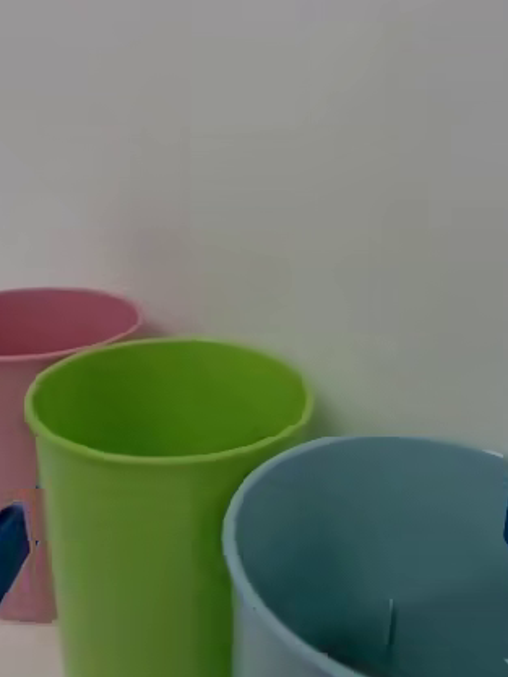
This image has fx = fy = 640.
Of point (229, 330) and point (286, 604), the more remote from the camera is point (229, 330).
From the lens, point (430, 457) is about 31.9 cm away.
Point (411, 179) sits 34.6 cm from the camera.
